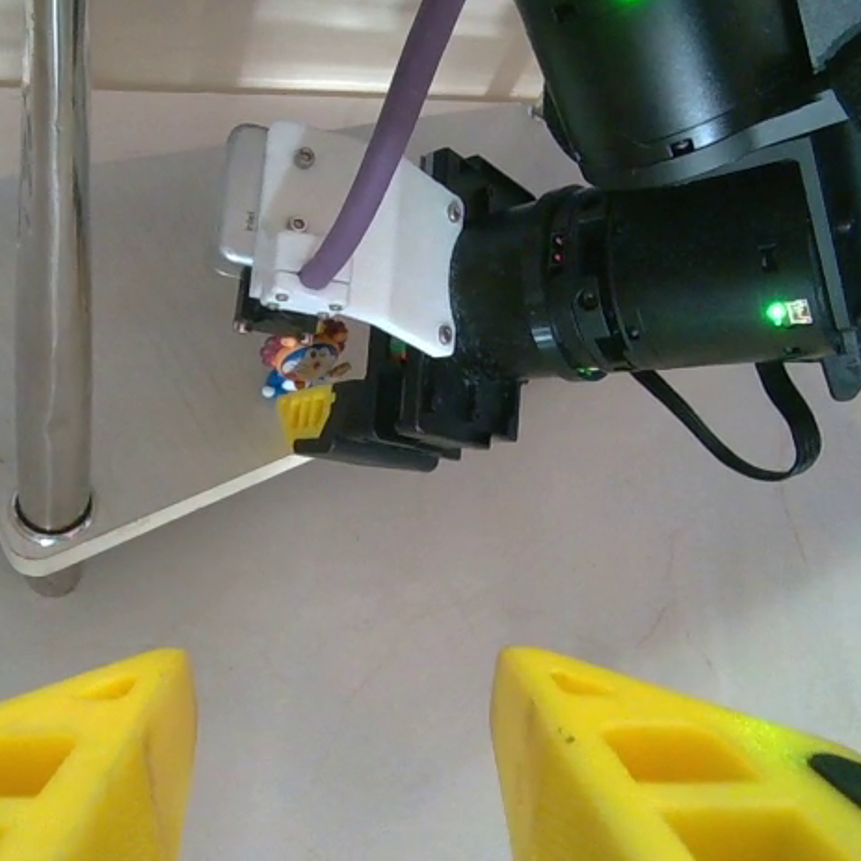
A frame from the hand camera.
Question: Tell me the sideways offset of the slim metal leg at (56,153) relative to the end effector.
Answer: Left by 0.056 meters.

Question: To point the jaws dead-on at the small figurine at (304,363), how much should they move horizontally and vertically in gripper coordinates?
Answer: Left by 0.015 meters / down by 0.043 meters.

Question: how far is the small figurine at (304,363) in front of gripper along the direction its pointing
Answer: 0.219 meters.

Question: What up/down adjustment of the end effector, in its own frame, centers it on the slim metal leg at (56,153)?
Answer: Up by 0.056 meters.

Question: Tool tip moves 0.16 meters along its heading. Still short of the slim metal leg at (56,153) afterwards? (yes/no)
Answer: No.

